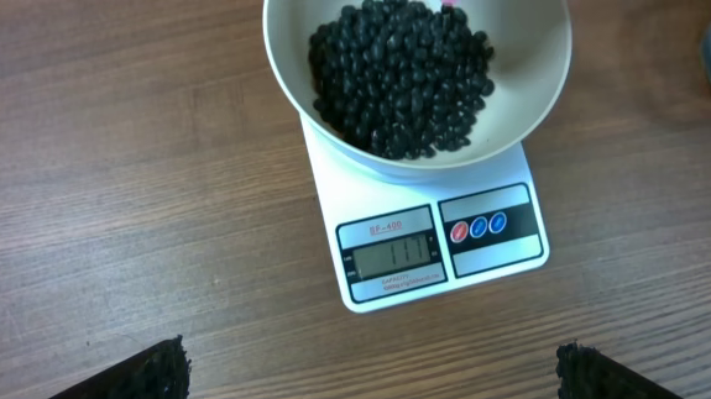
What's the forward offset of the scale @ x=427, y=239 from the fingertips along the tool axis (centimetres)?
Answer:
17.5 cm or so.
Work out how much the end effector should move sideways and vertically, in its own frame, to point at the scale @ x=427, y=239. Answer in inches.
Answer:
Move the gripper 1.2 in to the right and 2.4 in down.
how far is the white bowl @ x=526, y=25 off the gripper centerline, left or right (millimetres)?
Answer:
It comes to 90 mm to the right.
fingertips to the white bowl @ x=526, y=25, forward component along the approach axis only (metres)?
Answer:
Something like 0.211 m.
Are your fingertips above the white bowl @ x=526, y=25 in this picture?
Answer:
No.
